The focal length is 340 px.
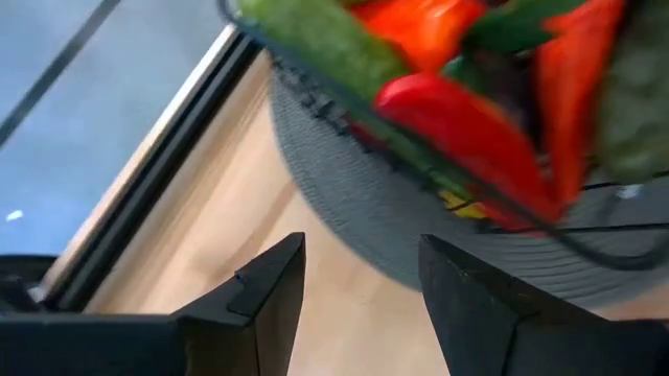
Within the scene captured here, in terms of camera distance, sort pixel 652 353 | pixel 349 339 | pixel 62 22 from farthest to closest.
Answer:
1. pixel 62 22
2. pixel 349 339
3. pixel 652 353

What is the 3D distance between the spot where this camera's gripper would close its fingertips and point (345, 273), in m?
0.140

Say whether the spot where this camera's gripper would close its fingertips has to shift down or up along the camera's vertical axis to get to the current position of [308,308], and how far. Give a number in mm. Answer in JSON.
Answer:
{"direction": "down", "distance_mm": 64}

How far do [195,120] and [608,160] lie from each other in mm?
264

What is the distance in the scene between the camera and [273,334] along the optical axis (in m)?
0.068

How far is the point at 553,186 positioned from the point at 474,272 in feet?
0.330

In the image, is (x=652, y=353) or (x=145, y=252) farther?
(x=145, y=252)

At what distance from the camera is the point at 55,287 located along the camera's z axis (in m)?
0.249

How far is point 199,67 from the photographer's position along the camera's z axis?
29.2 cm

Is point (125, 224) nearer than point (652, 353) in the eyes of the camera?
No

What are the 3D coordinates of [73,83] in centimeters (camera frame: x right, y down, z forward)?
(-117.7, -48.7, 150.0)

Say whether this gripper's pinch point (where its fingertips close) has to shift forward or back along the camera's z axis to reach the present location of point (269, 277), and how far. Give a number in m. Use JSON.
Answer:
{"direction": "back", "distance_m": 0.036}

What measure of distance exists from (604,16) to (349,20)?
0.350ft

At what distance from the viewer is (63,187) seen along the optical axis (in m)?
1.369

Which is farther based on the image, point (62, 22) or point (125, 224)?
point (62, 22)

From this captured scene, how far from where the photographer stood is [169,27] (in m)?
1.496

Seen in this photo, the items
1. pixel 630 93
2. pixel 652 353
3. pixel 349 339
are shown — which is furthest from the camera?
pixel 349 339

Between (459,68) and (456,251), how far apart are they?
9.4cm

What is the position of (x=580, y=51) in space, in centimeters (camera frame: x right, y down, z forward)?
(10.2, -5.9, 14.0)

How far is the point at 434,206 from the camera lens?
0.806 feet

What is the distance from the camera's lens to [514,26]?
0.140 m

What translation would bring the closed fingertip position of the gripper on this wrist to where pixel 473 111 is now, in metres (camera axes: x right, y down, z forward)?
(0.042, -0.050, 0.020)

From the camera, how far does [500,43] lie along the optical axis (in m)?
0.150

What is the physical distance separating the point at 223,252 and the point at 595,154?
0.235 m

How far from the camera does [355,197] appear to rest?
10.01 inches

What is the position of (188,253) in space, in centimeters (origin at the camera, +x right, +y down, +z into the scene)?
(-11.4, 4.7, 25.9)

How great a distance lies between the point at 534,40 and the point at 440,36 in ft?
0.130
